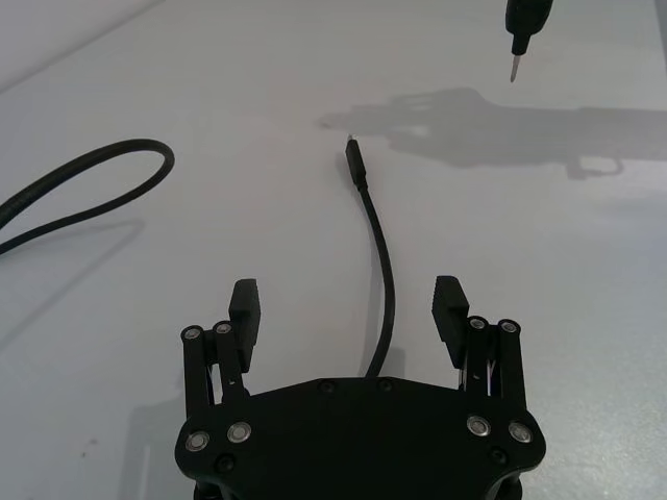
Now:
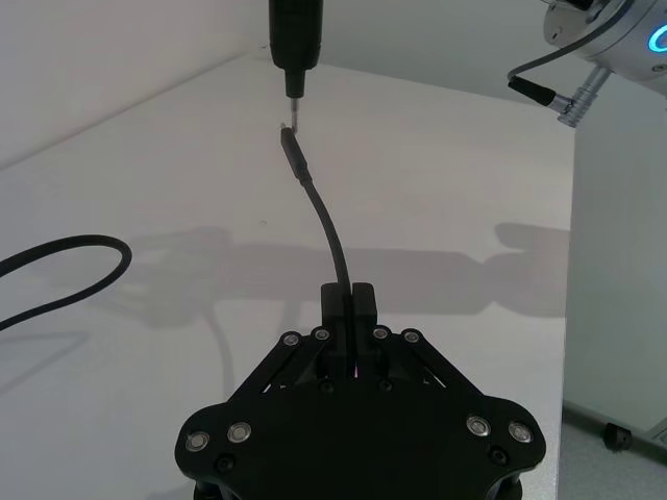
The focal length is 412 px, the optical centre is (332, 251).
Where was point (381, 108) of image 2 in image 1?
out of view
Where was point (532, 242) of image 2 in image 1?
[630, 127]
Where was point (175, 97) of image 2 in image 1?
out of view
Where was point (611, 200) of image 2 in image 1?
out of view
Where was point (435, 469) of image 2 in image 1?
on the gripper
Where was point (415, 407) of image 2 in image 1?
on the gripper
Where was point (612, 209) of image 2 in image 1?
out of view
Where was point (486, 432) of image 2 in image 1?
on the gripper
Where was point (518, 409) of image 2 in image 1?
on the gripper
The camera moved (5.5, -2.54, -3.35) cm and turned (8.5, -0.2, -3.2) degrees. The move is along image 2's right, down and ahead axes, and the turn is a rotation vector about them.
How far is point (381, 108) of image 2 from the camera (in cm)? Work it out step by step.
Same point in image 1: out of view, so can't triangulate
Estimated depth ≈ 53.4 cm
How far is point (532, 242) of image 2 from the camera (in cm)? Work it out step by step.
Same point in image 1: (630, 127)
Lens distortion: small
Corrected for the turn = (630, 127) rotated by (-8.5, 0.2, 3.2) degrees = (628, 207)
Parallax in x = 628 − 532 = 96 px
Pixels from centre = 628 − 332 = 296 px
Depth = (focal length × move right − pixels from centre × move ahead) ÷ parallax = (412 × 5.5 − 296 × (-3.35)) ÷ 96 = (2266 − (-991.6)) ÷ 96 = 3257.6 ÷ 96 = 33.9 cm
